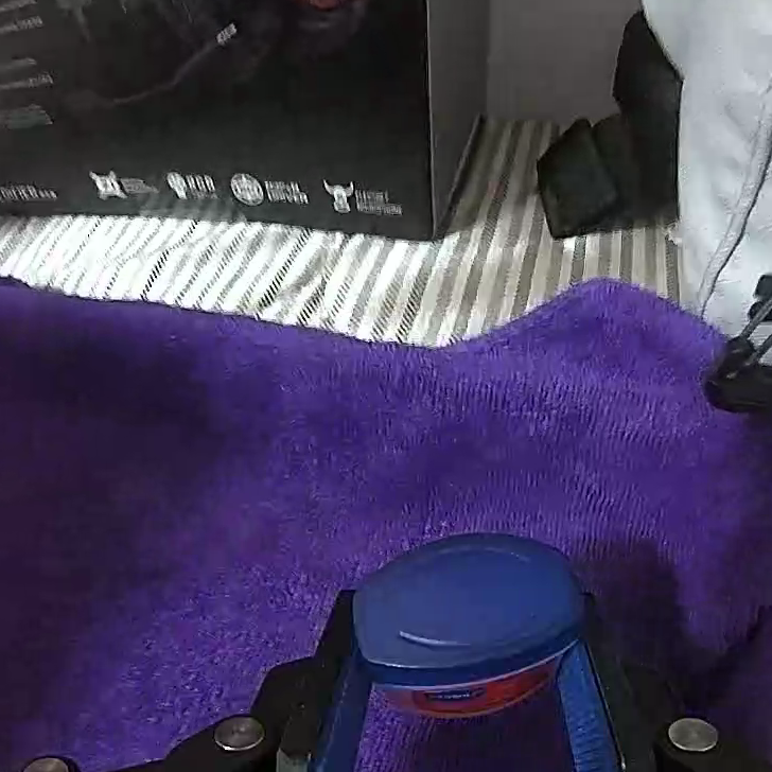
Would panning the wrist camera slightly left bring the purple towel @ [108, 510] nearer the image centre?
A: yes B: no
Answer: A
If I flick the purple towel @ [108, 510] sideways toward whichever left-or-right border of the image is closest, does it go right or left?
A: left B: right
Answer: A
